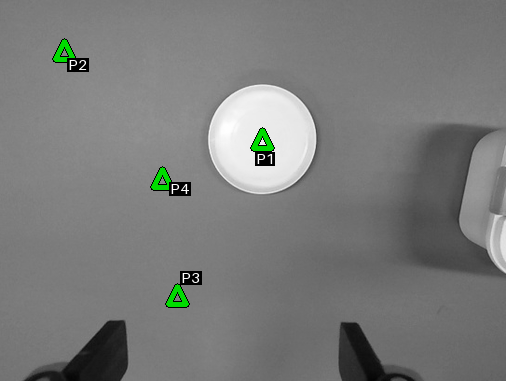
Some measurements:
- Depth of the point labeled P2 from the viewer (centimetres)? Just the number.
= 64.4
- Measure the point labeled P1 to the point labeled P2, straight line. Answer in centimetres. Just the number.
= 38.2
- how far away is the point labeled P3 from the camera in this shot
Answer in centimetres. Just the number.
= 67.8
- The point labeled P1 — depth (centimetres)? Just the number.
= 63.8
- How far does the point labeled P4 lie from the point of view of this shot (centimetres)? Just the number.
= 65.8
